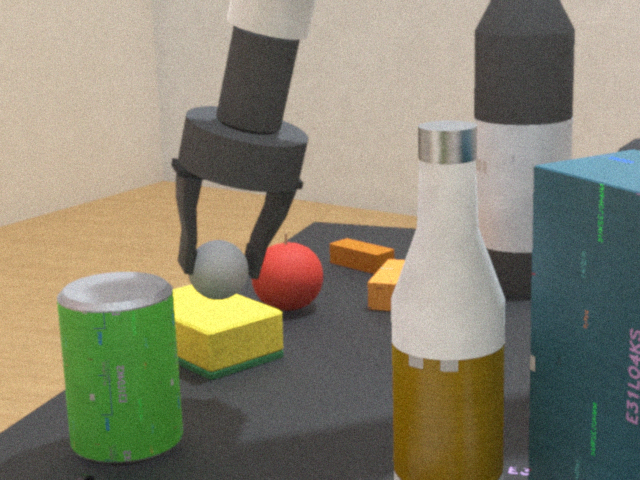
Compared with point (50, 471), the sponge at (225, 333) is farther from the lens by 14 cm.
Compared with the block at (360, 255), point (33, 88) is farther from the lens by 391 cm.
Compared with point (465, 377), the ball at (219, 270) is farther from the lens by 21 cm.
